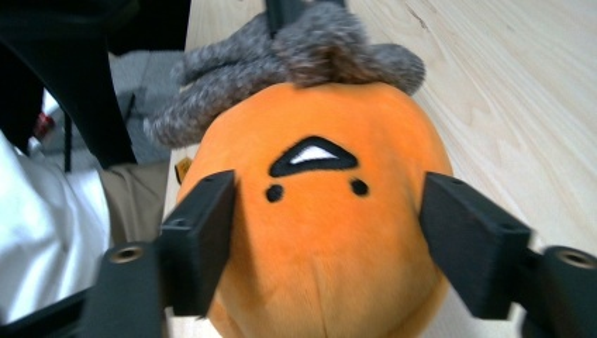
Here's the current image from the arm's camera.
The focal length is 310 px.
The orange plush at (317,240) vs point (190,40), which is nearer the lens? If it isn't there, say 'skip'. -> orange plush at (317,240)
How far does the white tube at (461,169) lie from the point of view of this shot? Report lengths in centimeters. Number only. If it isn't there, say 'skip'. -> skip
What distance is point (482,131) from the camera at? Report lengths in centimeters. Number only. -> 23.4
